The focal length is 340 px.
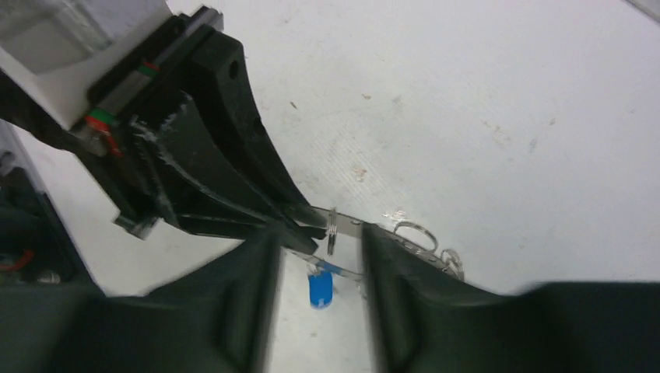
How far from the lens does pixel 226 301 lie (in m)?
0.081

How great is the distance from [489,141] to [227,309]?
364mm

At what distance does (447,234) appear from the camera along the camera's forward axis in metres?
0.363

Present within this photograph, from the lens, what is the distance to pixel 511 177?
361mm

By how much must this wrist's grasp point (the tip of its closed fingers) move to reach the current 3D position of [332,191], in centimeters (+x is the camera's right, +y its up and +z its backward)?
(0.9, 1.2, -24.9)

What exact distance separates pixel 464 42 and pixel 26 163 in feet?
2.084

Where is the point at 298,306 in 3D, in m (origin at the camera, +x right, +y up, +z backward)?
(-0.033, -0.136, -0.380)

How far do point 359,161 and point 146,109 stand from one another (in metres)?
0.303

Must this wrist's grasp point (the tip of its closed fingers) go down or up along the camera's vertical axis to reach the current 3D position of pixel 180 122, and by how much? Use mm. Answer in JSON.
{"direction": "up", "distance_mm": 40}

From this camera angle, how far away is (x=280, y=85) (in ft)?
1.442

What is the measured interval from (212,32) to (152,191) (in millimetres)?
72

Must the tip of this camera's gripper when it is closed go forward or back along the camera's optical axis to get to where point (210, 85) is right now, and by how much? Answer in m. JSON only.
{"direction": "back", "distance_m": 0.020}

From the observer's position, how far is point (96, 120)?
0.340 feet

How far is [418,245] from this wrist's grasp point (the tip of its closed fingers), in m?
0.238

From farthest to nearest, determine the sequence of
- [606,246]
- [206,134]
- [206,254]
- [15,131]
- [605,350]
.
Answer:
1. [15,131]
2. [206,254]
3. [606,246]
4. [206,134]
5. [605,350]

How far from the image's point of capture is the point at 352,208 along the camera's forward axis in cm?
39.0

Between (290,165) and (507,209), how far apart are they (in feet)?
0.815

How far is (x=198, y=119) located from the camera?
0.125 m

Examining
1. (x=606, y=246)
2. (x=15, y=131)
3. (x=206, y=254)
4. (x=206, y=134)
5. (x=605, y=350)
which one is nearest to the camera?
(x=605, y=350)

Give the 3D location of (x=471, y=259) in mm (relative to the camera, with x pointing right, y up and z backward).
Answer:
(151, -78, -354)

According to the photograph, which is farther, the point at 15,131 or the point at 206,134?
the point at 15,131

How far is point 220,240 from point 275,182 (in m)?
0.274

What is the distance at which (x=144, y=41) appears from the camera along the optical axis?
116 mm

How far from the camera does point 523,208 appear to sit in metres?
0.353

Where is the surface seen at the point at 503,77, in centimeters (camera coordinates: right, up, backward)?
(20.2, 12.4, -38.3)

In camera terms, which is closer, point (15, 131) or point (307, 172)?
point (307, 172)
